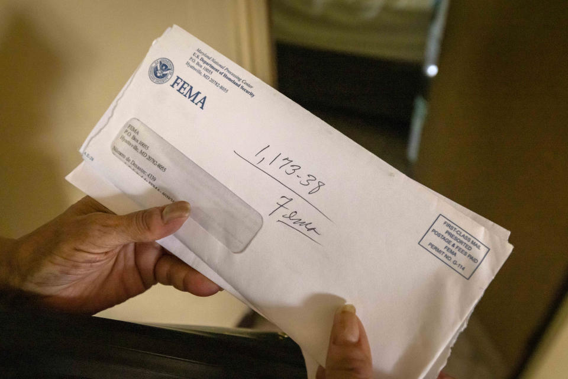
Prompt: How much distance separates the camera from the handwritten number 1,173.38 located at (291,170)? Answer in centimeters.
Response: Approximately 23.7 centimeters.

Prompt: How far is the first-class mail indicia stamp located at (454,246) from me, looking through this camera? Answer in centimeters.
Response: Approximately 22.3 centimeters.

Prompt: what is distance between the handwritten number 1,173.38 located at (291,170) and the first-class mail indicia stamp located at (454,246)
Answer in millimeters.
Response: Approximately 103 millimeters.

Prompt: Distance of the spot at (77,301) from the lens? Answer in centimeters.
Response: Approximately 29.5 centimeters.

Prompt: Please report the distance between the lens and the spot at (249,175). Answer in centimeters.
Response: Approximately 24.1 centimeters.

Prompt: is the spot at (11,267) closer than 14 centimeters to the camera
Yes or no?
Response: No.

